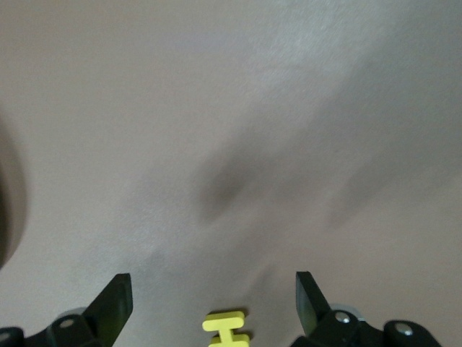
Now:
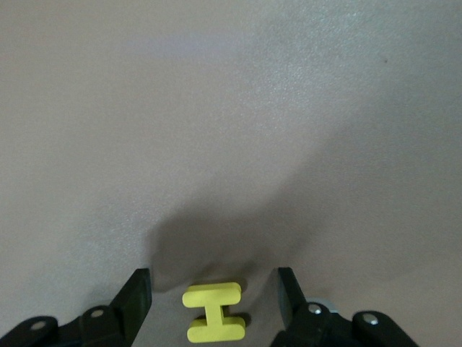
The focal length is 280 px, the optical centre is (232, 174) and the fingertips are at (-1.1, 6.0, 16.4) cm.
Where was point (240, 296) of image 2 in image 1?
[243, 321]
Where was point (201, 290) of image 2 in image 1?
[215, 319]
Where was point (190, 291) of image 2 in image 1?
[208, 319]
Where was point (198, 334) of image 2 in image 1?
out of view
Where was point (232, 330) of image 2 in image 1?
[239, 344]
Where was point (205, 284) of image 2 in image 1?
[219, 313]
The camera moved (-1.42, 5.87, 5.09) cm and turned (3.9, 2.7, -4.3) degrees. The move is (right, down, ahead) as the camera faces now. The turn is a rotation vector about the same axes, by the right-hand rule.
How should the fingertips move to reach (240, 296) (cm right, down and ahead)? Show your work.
In image 1: (243, 321)
Lens distortion: small
Corrected for the turn = (243, 321) rotated by (-3.9, -2.7, 4.3) degrees = (218, 346)
Shift in y = 346 − 296 = 50 px
Pixels from centre = 346 − 174 = 172 px
Depth = (focal length × move down − pixels from centre × move ahead) ÷ shift = (280 × 5.87 − 172 × 5.09) ÷ 50 = (1643.6 − 875.48) ÷ 50 = 768.12 ÷ 50 = 15.4 cm
Right of the camera = (x − centre x) × depth ÷ focal length = (240 − 232) × 15.4 ÷ 280 = 0.4 cm
Down from the camera = (y − centre y) × depth ÷ focal length = (296 − 174) × 15.4 ÷ 280 = 6.7 cm
From the fingertips = (right, down, depth) − fingertips = (0.4, 6.7, 15.4) − (-1.1, 6.0, 16.4) = (1.5, 0.7, -1.0) cm
Between the fingers? yes
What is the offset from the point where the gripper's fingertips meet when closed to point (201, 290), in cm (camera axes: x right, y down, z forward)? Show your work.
In image 1: (215, 319)
Lens distortion: small
Corrected for the turn = (215, 319) rotated by (-3.9, -2.7, 4.3) degrees = (189, 343)
Shift in y = 343 − 290 = 53 px
Pixels from centre = 343 − 174 = 169 px
Depth = (focal length × move down − pixels from centre × move ahead) ÷ shift = (280 × 5.87 − 169 × 5.09) ÷ 53 = (1643.6 − 860.21) ÷ 53 = 783.39 ÷ 53 = 14.8 cm
Right of the camera = (x − centre x) × depth ÷ focal length = (201 − 232) × 14.8 ÷ 280 = -1.6 cm
Down from the camera = (y − centre y) × depth ÷ focal length = (290 − 174) × 14.8 ÷ 280 = 6.1 cm
From the fingertips = (right, down, depth) − fingertips = (-1.6, 6.1, 14.8) − (-1.1, 6.0, 16.4) = (-0.5, 0.1, -1.6) cm
Between the fingers? yes
